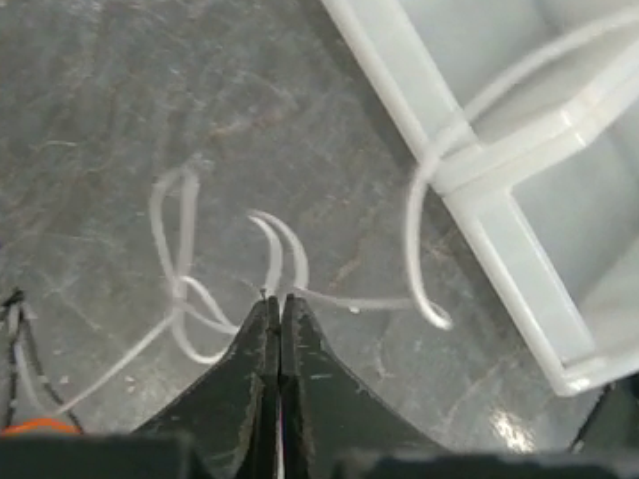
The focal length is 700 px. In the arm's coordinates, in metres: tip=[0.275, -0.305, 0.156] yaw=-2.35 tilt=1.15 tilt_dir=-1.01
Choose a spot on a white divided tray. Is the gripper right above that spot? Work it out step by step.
White divided tray: pixel (618, 191)
Spot straight below the gripper: (120, 353)
Error right in the picture ~ 0.305 m
Error up in the picture ~ 0.104 m
Picture right, in the arm's axes = (cos(yaw), sin(yaw)) = (cos(-2.35), sin(-2.35)) = (-0.703, -0.711)
Picture up, in the arm's axes = (-sin(yaw), cos(yaw)) = (0.711, -0.703)
Move = error right * picture right + error up * picture up = 0.305 * (-0.703, -0.711) + 0.104 * (0.711, -0.703) = (-0.140, -0.290) m
Goal = tip + move = (0.275, -0.305) + (-0.140, -0.290) = (0.135, -0.595) m
Distance to move = sqrt((-0.140)**2 + (-0.290)**2) = 0.322 m
Lined up (within 0.02 m)? 0.322 >= 0.02, so no
